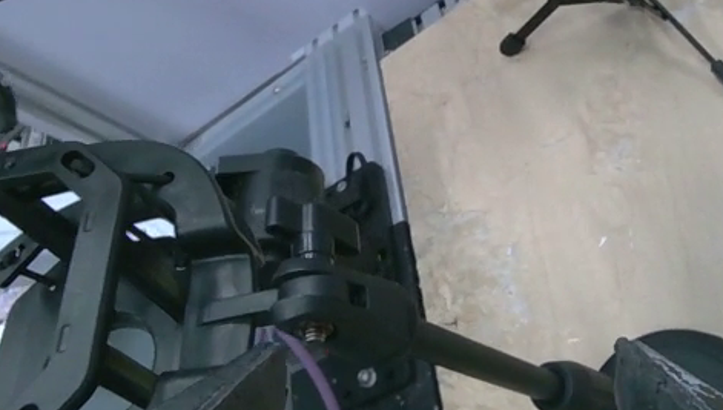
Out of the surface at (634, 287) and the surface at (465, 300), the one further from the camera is the surface at (465, 300).
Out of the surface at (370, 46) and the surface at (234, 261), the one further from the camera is the surface at (370, 46).
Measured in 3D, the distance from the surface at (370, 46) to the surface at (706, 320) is 36.9 cm.
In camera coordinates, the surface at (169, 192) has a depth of 16.6 cm.
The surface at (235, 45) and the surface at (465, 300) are 36.2 cm apart.
